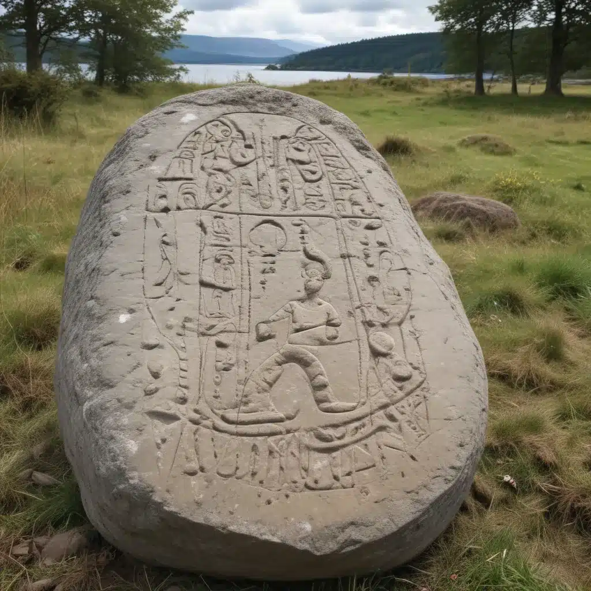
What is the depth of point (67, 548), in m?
2.28
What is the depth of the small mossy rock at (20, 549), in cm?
229.7
